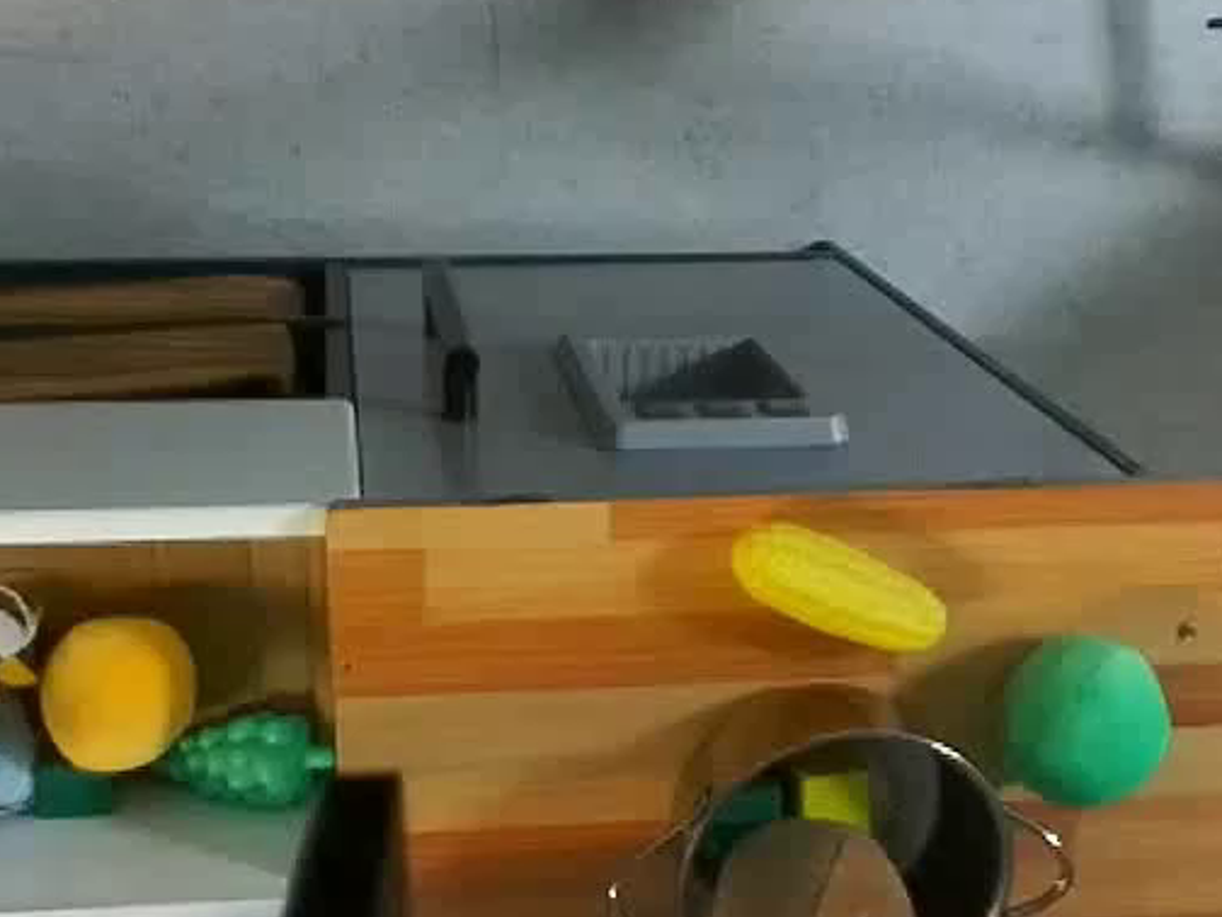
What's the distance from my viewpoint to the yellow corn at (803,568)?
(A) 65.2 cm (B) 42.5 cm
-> A
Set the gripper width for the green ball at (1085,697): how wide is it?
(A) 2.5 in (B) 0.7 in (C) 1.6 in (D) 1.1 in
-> A
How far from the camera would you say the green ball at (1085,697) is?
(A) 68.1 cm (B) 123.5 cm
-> A
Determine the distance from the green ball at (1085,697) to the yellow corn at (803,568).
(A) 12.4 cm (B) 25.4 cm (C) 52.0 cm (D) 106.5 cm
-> A
